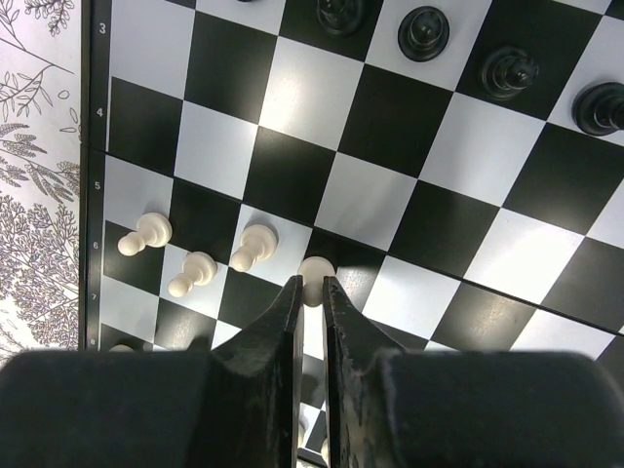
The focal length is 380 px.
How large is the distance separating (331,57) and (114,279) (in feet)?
0.485

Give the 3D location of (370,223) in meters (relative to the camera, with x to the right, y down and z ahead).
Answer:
(0.021, -0.006, 0.151)

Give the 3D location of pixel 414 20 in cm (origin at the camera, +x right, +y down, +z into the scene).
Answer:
(3.0, -6.6, 11.5)

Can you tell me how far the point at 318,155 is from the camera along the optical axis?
0.475 ft

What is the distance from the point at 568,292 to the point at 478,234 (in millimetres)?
42

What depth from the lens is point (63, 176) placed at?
0.635ft

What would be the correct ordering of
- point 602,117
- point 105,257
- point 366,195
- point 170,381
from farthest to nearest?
point 105,257 → point 366,195 → point 602,117 → point 170,381

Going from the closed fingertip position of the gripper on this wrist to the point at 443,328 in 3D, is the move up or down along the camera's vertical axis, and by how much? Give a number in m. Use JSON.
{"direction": "down", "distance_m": 0.019}

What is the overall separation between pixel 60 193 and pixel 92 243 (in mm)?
38

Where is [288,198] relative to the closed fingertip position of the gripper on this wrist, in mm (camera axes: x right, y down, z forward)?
(-9, -35, 5)

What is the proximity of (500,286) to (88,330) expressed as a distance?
0.690 ft

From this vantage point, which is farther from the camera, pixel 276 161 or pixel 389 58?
pixel 276 161

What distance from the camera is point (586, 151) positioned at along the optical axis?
0.126m

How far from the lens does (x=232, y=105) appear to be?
0.474 feet

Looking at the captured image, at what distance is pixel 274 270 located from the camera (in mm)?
169

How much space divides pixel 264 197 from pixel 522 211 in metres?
0.098

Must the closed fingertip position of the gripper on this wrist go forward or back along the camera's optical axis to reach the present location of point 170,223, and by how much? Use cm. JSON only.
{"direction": "forward", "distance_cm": 2.1}

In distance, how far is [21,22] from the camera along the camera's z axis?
6.56 inches

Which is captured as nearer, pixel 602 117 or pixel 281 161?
pixel 602 117

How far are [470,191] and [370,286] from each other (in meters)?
0.055

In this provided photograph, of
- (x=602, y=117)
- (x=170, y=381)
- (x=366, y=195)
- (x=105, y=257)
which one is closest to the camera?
(x=170, y=381)

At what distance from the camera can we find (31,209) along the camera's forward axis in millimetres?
206

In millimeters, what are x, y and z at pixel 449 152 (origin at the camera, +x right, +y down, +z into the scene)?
(47, -30, 135)

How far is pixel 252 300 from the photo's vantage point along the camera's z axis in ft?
0.583

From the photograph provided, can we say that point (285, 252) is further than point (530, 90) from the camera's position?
Yes

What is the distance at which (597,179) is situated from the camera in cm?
12.8

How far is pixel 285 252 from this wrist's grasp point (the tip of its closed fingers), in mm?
23
